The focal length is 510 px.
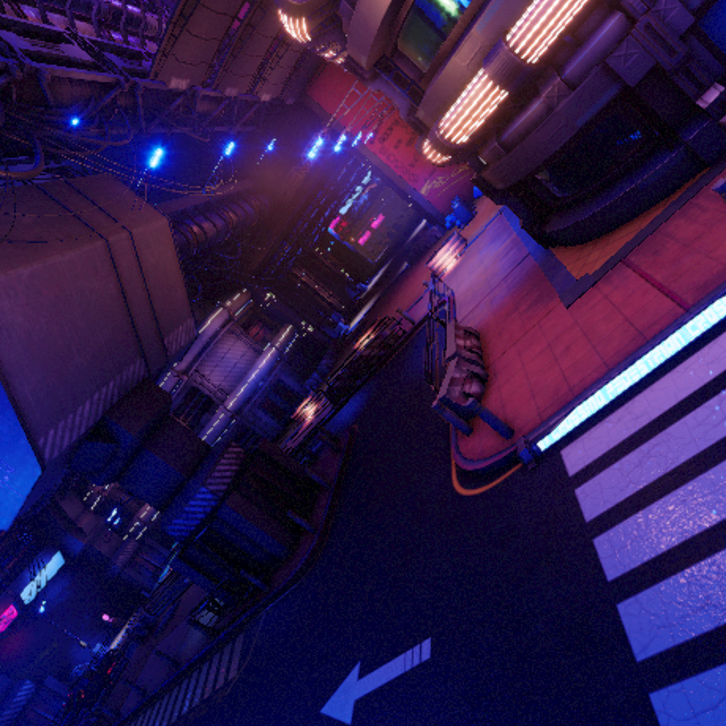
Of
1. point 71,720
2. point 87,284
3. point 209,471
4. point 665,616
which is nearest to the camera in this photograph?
point 665,616

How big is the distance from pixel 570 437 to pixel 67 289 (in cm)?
1362

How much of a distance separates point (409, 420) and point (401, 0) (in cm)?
1055

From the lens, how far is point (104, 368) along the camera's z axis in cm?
1553

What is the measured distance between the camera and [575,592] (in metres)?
6.36

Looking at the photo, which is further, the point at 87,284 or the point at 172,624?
the point at 172,624

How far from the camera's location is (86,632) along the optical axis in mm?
36577

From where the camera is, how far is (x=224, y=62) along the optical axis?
19955 millimetres

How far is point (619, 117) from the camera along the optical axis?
11.5 meters

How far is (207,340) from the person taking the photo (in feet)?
114

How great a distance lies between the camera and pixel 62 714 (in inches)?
969

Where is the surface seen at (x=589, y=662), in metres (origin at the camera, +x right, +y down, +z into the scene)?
(2.47, 3.30, 5.56)

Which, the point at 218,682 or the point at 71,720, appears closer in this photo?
the point at 218,682

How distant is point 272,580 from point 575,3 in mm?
15968

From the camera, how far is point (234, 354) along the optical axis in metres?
35.9

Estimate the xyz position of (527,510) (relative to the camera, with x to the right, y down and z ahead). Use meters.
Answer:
(2.62, 2.39, 8.21)

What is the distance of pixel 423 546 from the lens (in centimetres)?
1000

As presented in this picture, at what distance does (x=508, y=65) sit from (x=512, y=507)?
825 cm

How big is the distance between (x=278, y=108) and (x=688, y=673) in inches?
1468

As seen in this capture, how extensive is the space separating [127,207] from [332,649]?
647 inches

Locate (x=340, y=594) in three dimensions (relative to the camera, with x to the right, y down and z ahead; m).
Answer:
(-0.57, 5.45, 11.53)

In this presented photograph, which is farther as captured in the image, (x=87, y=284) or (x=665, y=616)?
(x=87, y=284)

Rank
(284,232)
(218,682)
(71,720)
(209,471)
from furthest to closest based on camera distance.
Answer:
(284,232) → (71,720) → (209,471) → (218,682)
